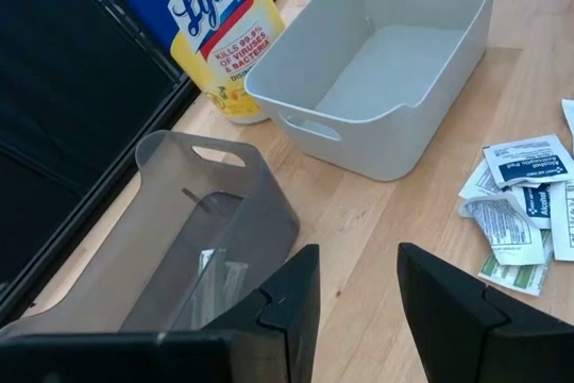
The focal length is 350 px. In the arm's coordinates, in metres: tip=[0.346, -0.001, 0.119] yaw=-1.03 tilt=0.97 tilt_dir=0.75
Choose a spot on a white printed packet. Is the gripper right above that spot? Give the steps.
White printed packet: pixel (510, 232)
Where the gripper would land: (402, 336)
Gap right in the picture ≈ 0.074 m
Gap up in the picture ≈ 0.052 m
Picture right, in the arm's axes = (cos(yaw), sin(yaw)) = (cos(-1.03), sin(-1.03)) = (0.515, -0.857)
Picture up, in the arm's axes = (-sin(yaw), cos(yaw)) = (0.857, 0.515)
Move = gap right × picture right + gap up × picture up = 0.074 × (0.515, -0.857) + 0.052 × (0.857, 0.515) = (0.083, -0.037) m
New position = tip + move = (0.346, -0.001) + (0.083, -0.037) = (0.429, -0.038) m
Length of the move = √(0.083² + (-0.037)²) = 0.091 m
Lined up (within 0.02 m)? 0.091 ≥ 0.02, so no
